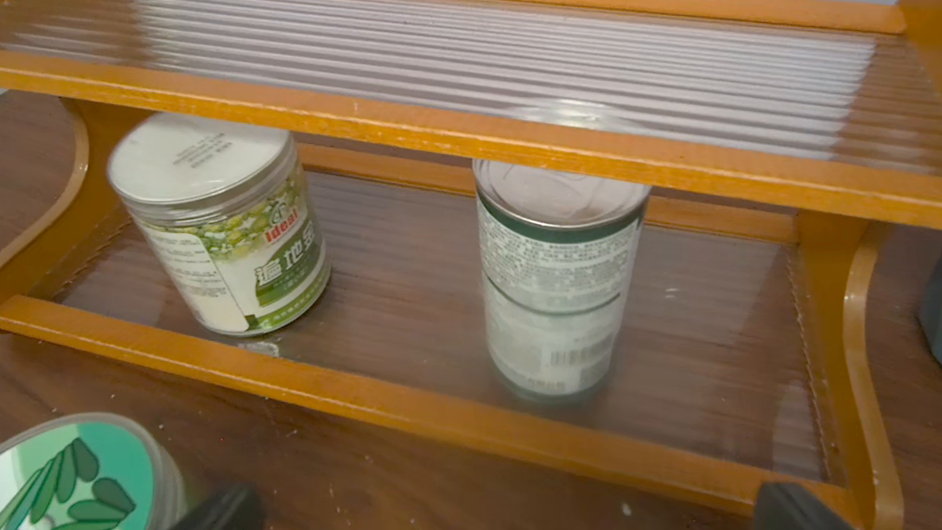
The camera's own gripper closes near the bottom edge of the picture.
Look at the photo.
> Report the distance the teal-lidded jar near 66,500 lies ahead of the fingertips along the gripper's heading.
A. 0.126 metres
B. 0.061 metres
B. 0.061 metres
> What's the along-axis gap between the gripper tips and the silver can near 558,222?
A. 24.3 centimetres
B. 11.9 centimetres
B. 11.9 centimetres
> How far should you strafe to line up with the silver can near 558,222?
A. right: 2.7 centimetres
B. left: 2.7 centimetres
A. right: 2.7 centimetres
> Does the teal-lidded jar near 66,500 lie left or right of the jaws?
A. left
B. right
A. left
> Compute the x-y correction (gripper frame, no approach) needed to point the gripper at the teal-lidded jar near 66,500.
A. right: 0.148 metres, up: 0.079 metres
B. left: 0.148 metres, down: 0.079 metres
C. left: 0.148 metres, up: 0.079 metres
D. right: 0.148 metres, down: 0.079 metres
B. left: 0.148 metres, down: 0.079 metres
